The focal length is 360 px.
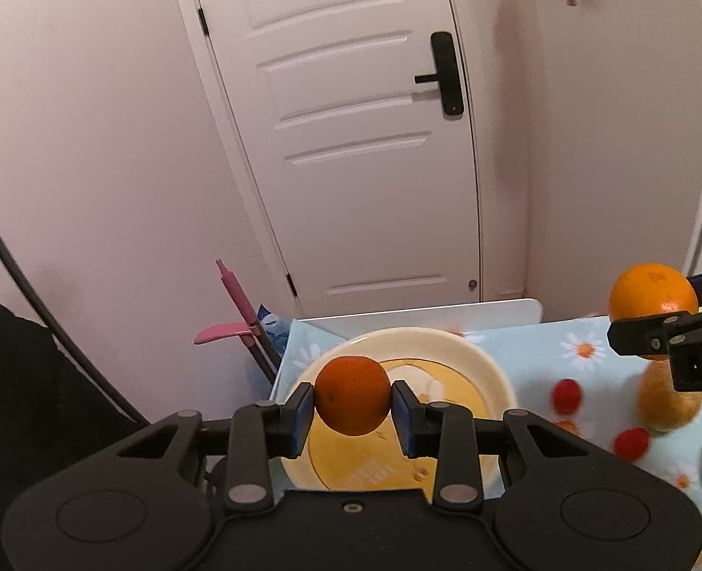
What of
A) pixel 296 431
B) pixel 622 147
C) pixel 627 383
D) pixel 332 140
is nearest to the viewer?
pixel 296 431

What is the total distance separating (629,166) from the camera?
48.5cm

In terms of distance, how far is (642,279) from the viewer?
5.64 inches

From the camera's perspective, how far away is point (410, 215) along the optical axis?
4.128 feet

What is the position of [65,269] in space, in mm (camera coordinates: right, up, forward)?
(-540, 41, 520)

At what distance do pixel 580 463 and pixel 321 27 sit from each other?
120.0 centimetres

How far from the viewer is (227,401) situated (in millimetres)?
1029

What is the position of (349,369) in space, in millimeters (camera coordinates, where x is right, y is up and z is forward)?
(-1, -36, 150)

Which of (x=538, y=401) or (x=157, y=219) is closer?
(x=538, y=401)

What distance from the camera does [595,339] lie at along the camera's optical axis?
0.325 m

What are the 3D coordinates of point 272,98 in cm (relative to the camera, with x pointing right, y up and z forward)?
(-25.7, 62.2, 105.5)

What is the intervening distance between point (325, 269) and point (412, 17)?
3.270ft

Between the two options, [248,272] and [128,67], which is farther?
[248,272]

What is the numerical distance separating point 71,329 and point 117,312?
0.444ft

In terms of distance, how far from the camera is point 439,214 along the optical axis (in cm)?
124.2

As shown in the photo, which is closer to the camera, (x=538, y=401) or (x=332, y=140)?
(x=538, y=401)

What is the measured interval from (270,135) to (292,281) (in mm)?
615

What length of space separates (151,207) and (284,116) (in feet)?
1.794

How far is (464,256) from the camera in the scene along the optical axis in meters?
1.335

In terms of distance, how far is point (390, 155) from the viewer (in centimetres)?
113.9

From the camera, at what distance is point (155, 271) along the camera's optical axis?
2.601 feet

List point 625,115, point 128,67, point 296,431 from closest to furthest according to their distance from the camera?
point 296,431, point 625,115, point 128,67

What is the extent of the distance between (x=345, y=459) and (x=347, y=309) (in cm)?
127.3
